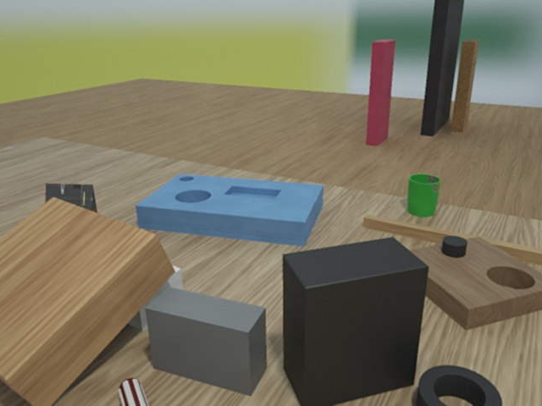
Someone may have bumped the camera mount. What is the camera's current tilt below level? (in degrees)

22

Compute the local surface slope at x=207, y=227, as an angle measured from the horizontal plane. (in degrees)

90

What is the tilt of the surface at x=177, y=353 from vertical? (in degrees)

0

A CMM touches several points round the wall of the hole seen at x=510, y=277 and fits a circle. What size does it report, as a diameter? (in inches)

1.6

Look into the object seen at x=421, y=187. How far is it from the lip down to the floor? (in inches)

1.7

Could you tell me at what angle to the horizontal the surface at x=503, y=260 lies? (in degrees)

0

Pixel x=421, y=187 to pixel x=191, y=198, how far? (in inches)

11.6

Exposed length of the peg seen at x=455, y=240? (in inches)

0.5

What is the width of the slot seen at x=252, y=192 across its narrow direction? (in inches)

1.3

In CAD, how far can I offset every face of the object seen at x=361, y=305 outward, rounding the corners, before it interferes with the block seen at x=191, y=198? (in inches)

7.1

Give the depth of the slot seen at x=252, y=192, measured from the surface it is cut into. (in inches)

0.4

